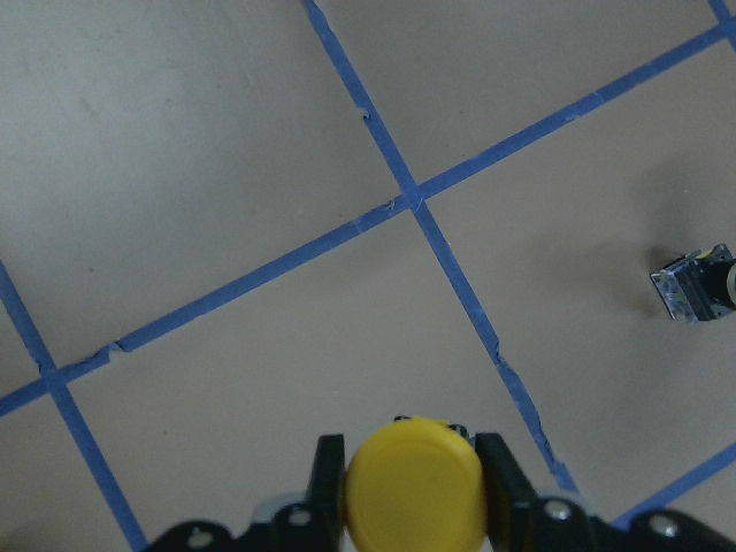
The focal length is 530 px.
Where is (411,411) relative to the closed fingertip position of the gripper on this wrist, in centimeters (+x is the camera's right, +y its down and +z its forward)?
(1.2, 2.5, 16.6)

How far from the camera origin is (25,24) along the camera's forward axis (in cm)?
32.3

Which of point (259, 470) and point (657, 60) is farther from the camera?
point (657, 60)

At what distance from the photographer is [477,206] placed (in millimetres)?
333

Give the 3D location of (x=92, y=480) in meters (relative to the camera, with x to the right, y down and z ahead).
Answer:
(-0.167, 0.123, 0.313)

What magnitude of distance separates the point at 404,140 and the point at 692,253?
190mm

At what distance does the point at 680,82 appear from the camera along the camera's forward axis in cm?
34.4

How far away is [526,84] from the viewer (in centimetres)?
33.9

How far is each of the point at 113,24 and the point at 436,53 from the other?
201 millimetres

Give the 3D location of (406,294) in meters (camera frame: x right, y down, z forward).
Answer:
(0.020, 0.014, 0.328)

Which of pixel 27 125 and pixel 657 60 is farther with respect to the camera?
pixel 657 60

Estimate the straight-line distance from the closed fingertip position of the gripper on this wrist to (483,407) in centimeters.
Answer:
17.9

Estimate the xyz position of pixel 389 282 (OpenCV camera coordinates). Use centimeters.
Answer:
(0.9, 0.6, 32.8)

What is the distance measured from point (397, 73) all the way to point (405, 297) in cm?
14.1

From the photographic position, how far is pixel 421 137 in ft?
1.09

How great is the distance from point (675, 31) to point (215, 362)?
1.191 ft

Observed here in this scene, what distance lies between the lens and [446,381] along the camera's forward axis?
32.7cm

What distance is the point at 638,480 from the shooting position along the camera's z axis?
13.04 inches

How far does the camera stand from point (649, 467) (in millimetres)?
332

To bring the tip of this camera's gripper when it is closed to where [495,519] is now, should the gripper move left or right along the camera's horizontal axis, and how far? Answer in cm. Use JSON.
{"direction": "right", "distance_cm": 2.0}

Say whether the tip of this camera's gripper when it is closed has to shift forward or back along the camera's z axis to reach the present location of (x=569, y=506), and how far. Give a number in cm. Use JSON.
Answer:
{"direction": "back", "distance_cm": 4.6}

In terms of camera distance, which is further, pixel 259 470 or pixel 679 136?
pixel 679 136

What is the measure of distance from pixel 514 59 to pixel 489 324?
6.69 inches

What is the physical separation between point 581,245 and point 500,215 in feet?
0.18

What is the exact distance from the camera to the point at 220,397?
0.32m
